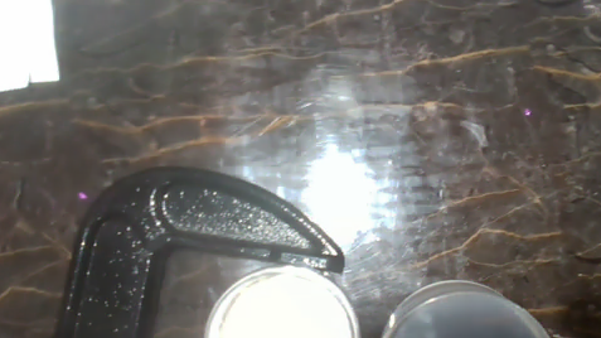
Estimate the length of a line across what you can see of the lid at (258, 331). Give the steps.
True size ≈ 6.2 cm
Endpoints: (205, 333), (357, 330)
Size in the image = √((357 − 205)² + (333 − 330)²) = 152 px
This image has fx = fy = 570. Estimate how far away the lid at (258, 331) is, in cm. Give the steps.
Distance = focal length × true size ÷ size in the image = 570 × 6.2 ÷ 152 = 23.2 cm
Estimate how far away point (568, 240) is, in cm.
31.5
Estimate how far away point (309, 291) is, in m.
0.236
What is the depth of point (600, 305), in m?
0.313
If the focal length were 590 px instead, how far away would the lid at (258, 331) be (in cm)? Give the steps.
Distance = focal length × true size ÷ size in the image = 590 × 6.2 ÷ 152 = 24.1 cm
